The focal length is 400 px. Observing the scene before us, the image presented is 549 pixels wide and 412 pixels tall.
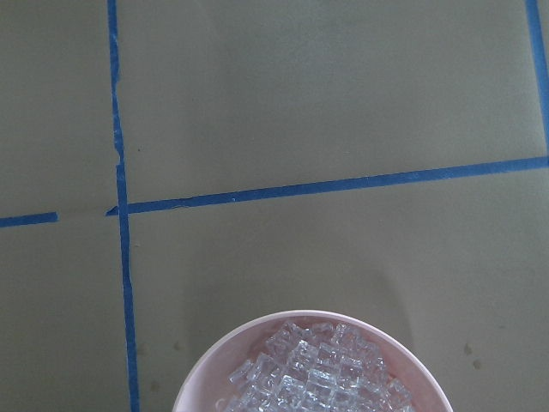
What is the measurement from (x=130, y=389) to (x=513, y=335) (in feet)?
1.183

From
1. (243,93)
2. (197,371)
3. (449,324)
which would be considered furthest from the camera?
(243,93)

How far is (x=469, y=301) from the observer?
35.4 cm

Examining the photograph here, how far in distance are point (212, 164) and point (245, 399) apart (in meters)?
0.215

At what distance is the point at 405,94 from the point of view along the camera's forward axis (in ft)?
1.222

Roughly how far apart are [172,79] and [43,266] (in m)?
0.235

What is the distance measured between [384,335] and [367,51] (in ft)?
0.853

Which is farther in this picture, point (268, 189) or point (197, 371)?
point (268, 189)

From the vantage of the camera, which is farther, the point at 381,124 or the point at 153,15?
the point at 153,15

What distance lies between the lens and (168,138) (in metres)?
0.401

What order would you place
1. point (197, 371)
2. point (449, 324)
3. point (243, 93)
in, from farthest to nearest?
point (243, 93) > point (449, 324) > point (197, 371)

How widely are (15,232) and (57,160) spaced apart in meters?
0.088

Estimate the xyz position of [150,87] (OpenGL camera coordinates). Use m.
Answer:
(-0.128, 0.120, -0.406)

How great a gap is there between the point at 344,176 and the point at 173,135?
175 millimetres

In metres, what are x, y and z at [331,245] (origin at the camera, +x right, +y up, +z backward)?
(0.053, -0.038, -0.373)

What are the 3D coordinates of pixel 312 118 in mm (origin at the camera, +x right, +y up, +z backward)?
(36, 83, -383)

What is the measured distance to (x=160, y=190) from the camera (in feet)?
1.307

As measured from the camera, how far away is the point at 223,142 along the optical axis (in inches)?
15.46

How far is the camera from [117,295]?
39.8cm

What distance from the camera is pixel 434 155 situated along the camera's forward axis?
1.200 ft

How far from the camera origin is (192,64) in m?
0.402

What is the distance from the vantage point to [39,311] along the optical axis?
408 mm
